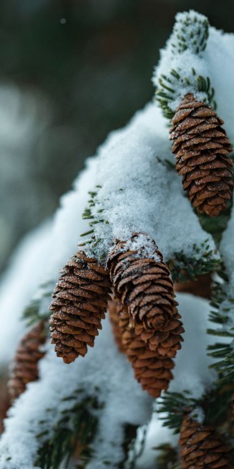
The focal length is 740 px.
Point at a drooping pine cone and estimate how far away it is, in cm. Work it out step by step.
Location: (146, 292)
Edges: (125, 242), (171, 356)
Apparent span = √((171 - 125)² + (356 - 242)²) = 123 px
True span ≈ 5.0 cm
Distance from the camera = focal length × true span / apparent span = 740 × 5.0 / 123 = 30.1 cm
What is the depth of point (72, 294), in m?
0.322
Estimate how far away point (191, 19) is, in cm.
37.5
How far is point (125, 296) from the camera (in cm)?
30.2
